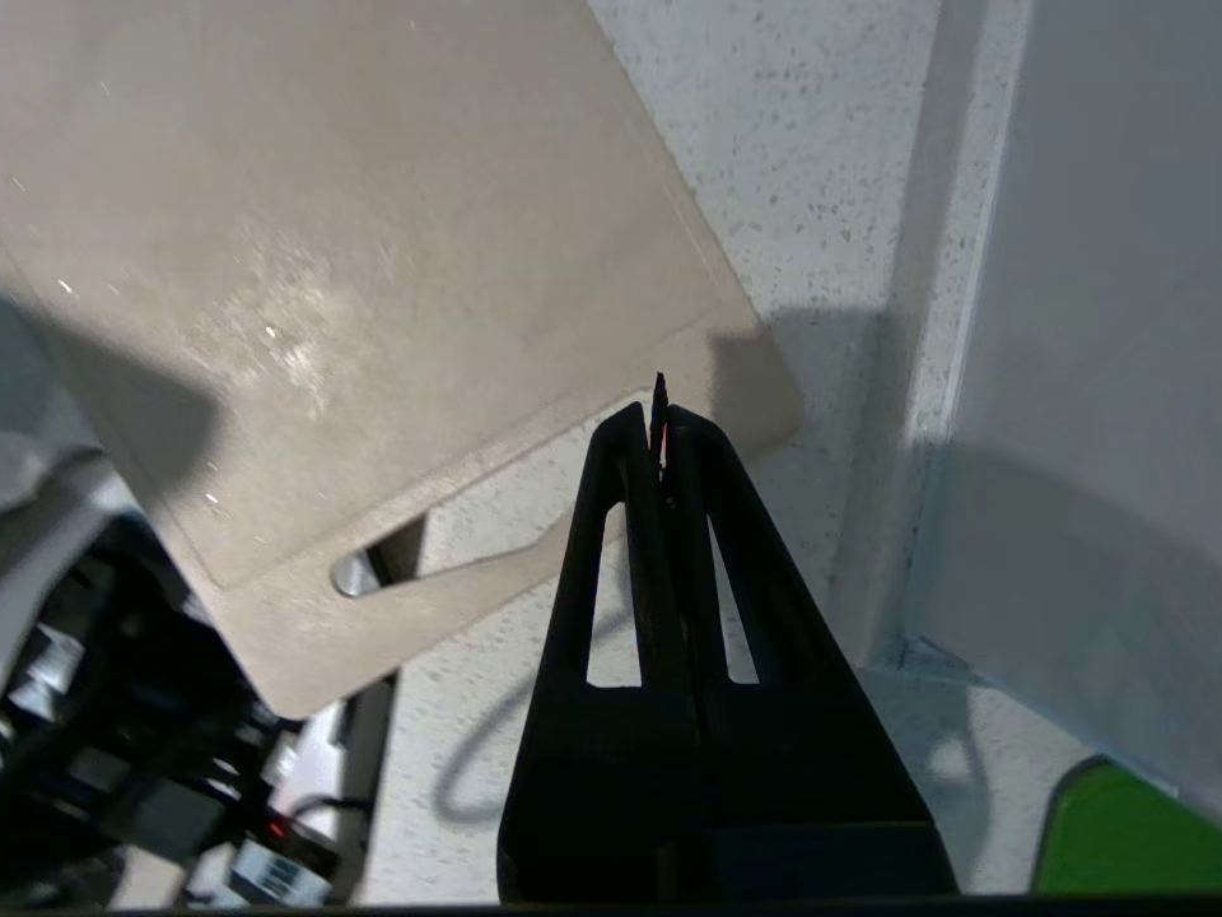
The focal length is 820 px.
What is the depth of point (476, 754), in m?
0.339
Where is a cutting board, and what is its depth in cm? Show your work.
Position in the image: (339, 208)
Edge pixels: (57, 366), (607, 47)
Size in pixels = sqrt((607 - 57)**2 + (366 - 47)**2) = 636 px
True size ~ 24.4 cm
Depth = focal length * true size / size in pixels = 820 * 24.4 / 636 = 31.5 cm
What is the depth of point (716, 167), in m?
0.324
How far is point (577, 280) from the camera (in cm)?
31.8
